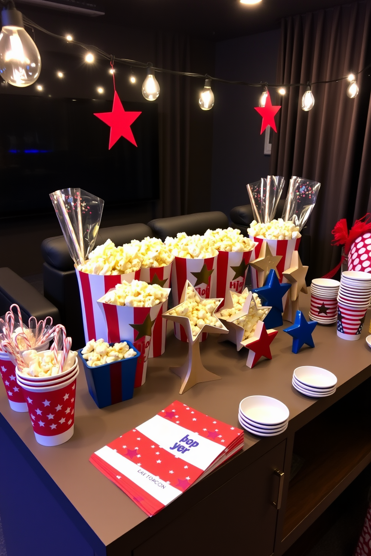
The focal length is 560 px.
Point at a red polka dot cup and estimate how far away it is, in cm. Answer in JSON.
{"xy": [52, 411], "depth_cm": 87.0}
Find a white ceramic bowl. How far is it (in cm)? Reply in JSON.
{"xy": [264, 410], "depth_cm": 97.3}
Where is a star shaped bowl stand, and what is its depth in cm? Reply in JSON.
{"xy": [193, 355], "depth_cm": 103.2}
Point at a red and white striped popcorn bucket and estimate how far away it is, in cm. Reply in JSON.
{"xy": [160, 322], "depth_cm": 112.5}
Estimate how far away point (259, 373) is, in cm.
109.3
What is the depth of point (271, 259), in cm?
126.9
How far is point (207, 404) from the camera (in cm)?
99.5
